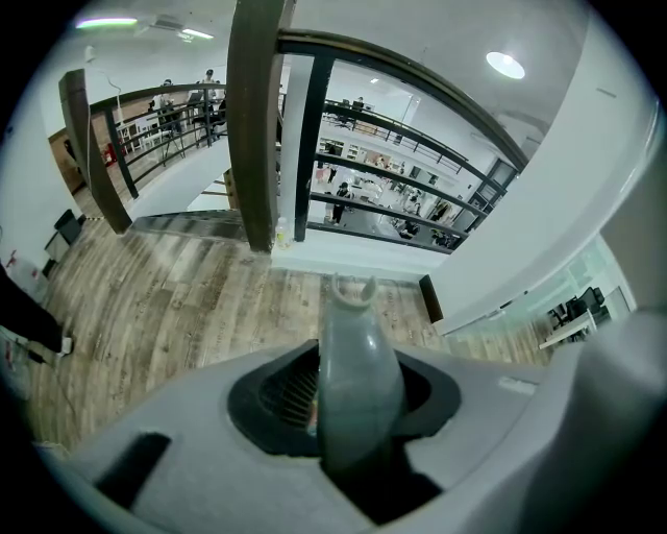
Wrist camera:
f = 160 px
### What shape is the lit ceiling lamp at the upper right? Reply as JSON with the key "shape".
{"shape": "round"}

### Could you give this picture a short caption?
Upper landing overlooking a busy workspace

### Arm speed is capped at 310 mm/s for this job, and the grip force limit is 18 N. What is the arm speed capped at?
The arm speed is capped at 310 mm/s.

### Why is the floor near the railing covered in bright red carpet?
It isn't; it's wood-look planks.

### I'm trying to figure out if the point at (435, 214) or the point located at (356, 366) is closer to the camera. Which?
The point located at (356, 366).

